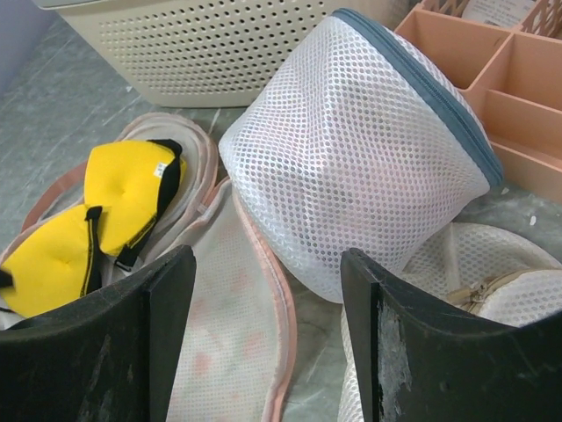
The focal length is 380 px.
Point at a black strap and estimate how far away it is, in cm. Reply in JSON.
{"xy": [172, 171], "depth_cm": 39.2}
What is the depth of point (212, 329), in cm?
34.6
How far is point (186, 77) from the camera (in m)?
0.422
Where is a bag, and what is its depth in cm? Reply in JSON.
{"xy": [358, 157], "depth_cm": 21.7}
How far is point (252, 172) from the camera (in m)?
0.226
